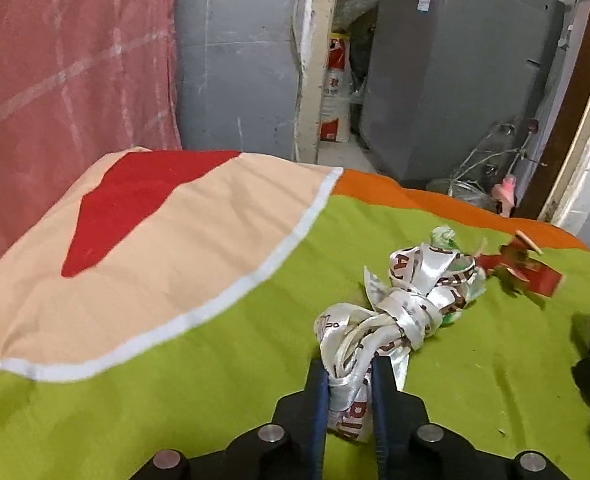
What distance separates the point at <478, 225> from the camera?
24.7 centimetres.
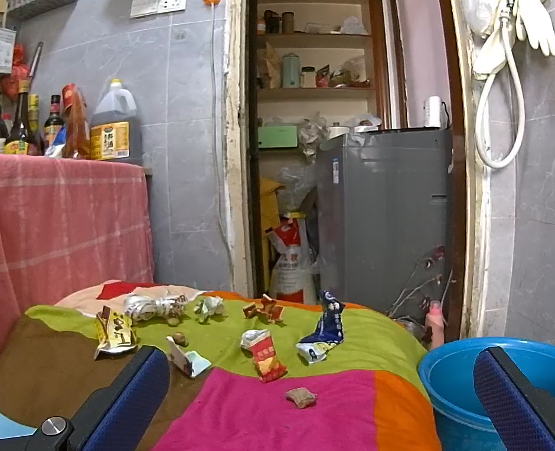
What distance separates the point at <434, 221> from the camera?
134.1 centimetres.
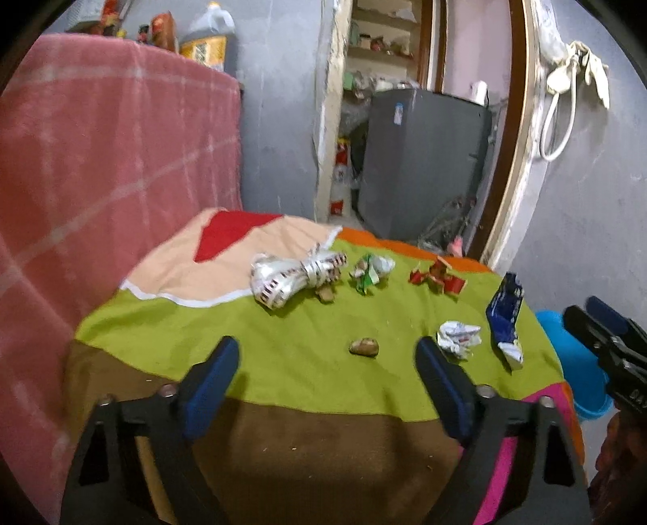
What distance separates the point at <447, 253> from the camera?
105.9 centimetres.
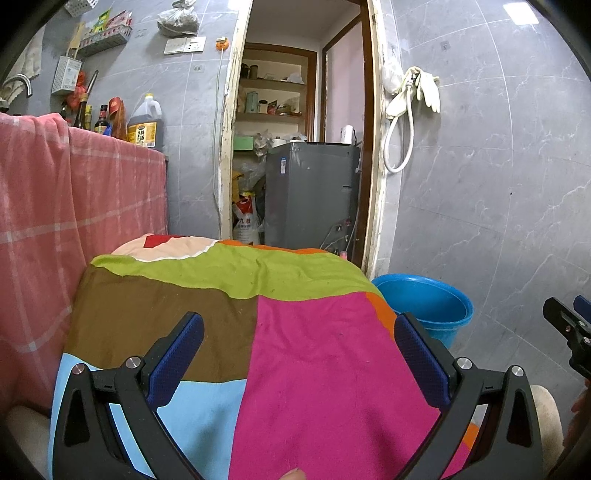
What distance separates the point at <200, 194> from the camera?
78.8 centimetres.
